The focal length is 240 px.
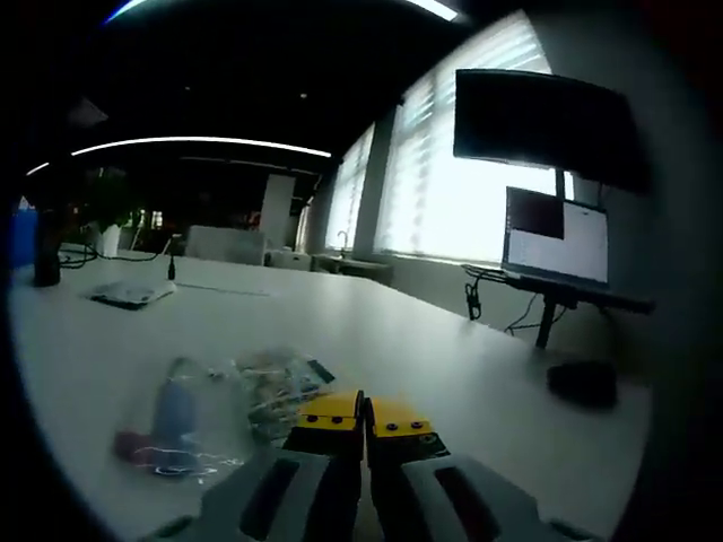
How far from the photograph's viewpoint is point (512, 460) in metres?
0.106

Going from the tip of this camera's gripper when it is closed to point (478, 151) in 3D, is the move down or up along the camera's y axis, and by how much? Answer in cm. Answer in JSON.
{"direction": "up", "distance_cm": 41.7}

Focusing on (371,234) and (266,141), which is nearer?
(371,234)

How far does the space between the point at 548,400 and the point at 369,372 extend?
198 millimetres

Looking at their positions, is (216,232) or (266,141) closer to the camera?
(216,232)

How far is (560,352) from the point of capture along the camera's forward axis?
1.105 ft

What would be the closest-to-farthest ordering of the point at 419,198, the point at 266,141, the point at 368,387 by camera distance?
the point at 368,387, the point at 419,198, the point at 266,141

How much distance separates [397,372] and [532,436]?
0.498 feet

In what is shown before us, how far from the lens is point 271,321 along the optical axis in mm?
322

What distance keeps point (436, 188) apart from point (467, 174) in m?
0.292

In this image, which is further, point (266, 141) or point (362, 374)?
point (266, 141)

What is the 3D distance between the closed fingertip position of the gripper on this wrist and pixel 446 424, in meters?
0.075

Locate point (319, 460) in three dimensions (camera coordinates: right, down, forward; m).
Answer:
(-0.017, 0.054, 0.055)

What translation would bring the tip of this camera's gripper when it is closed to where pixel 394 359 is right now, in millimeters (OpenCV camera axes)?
(11, 39, 141)

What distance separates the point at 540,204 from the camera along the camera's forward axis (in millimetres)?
543

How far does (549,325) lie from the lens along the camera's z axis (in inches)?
22.52

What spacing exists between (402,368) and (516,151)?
0.623 meters

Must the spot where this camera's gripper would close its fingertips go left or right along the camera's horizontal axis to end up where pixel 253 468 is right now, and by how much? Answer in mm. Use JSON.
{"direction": "left", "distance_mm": 47}

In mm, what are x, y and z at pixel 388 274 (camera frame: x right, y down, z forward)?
(93, -31, 1827)

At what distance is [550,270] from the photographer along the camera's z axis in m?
0.526

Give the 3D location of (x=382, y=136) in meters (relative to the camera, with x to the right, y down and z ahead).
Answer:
(0.074, -1.643, 2.404)

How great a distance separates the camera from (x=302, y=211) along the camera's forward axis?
15.760 ft

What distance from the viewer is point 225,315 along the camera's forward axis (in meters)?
0.294

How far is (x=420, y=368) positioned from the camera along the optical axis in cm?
25.3

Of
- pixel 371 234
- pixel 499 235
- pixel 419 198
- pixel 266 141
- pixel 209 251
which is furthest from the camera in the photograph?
pixel 266 141

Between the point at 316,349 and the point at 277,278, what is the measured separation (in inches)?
20.00

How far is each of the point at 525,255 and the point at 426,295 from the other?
0.905 m
